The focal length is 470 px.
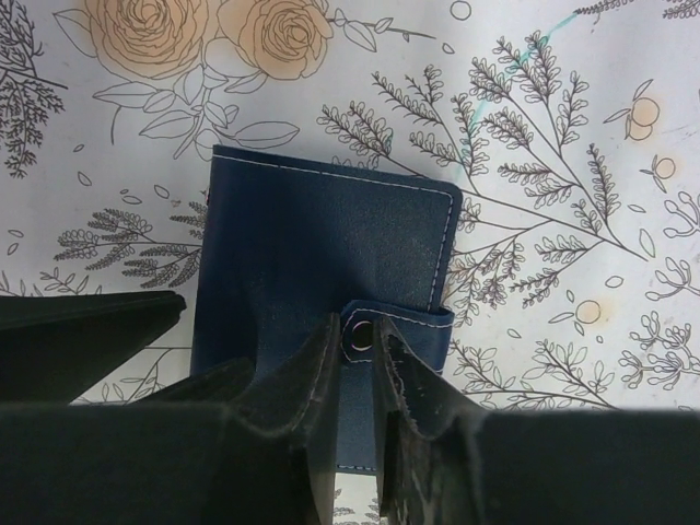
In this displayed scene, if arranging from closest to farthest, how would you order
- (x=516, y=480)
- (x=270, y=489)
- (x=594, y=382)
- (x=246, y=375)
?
(x=516, y=480), (x=270, y=489), (x=246, y=375), (x=594, y=382)

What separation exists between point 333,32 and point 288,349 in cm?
10.2

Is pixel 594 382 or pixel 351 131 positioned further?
pixel 594 382

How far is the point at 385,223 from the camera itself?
150mm

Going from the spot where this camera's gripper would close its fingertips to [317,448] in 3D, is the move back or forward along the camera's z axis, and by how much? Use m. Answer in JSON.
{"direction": "back", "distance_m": 0.073}

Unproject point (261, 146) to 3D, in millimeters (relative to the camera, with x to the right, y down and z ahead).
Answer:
(-28, -37, 153)

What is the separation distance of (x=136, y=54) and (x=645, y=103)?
6.43 inches

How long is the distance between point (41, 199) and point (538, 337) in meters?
0.176

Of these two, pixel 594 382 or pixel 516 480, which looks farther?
pixel 594 382

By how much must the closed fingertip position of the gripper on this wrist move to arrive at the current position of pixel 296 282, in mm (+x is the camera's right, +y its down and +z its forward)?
(-19, -14, 4)

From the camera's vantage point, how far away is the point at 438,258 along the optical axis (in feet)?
0.504

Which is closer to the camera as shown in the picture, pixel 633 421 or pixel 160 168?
pixel 633 421

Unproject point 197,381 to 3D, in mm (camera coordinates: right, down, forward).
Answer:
(-40, 31, 124)

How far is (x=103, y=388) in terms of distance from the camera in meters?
0.169

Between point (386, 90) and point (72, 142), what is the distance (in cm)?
10.1

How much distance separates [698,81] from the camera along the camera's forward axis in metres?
0.151

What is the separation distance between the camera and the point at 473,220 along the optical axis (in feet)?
0.522

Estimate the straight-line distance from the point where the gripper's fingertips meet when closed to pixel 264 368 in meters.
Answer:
0.036

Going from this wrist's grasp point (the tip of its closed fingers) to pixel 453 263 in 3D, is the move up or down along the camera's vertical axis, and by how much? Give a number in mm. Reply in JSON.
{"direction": "up", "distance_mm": 20}

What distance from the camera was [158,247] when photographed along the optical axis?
0.159 meters

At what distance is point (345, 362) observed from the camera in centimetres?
15.8

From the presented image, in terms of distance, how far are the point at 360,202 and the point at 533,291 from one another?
0.229 ft

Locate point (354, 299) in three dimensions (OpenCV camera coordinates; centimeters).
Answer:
(0.2, 1.2, 15.5)

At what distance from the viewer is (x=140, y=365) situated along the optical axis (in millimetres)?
168

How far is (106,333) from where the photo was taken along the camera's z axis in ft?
0.437

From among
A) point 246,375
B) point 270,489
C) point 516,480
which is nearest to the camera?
point 516,480

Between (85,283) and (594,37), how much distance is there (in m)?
0.185
